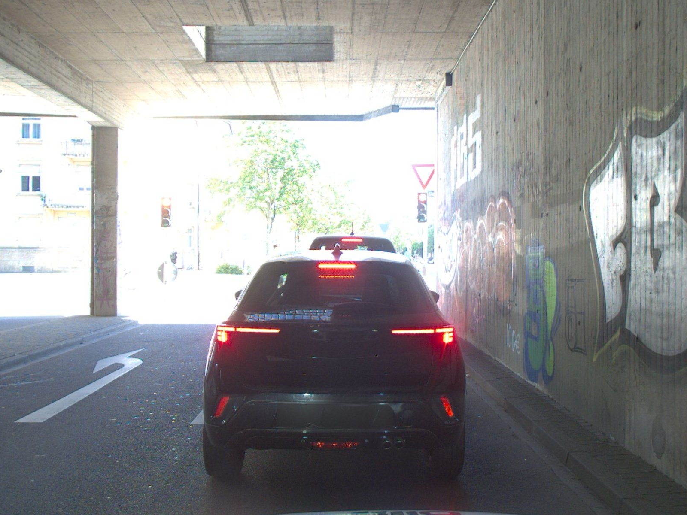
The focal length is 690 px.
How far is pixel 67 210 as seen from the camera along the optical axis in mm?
47651

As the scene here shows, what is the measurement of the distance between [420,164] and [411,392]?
51.8 feet

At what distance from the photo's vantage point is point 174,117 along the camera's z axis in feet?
57.4

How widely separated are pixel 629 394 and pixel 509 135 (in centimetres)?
454

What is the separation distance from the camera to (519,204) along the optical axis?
8.58 m

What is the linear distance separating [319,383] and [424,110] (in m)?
13.4

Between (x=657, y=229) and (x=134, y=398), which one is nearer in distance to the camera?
(x=657, y=229)

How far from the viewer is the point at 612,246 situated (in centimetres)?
562

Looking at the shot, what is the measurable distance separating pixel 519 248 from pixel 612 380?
10.1 ft

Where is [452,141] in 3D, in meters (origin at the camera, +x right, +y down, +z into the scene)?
(2.15, -2.18, 13.58)

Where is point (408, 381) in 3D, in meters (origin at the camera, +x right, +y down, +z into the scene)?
(0.41, 0.74, 4.35)

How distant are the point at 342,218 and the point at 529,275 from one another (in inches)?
2799

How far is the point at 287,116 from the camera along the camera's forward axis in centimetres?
1761

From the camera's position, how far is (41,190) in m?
47.6

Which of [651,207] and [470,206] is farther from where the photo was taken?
[470,206]

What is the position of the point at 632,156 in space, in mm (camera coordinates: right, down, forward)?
(2206, -736, 5211)

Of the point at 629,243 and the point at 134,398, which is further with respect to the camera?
the point at 134,398

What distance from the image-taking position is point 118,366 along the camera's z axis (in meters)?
9.42

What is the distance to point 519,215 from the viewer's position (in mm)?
8536

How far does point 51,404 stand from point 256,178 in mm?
54229

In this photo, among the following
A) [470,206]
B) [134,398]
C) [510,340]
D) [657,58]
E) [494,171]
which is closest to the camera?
[657,58]

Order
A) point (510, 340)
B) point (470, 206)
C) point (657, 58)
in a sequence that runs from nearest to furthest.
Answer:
1. point (657, 58)
2. point (510, 340)
3. point (470, 206)

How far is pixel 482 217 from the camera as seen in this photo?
10797mm
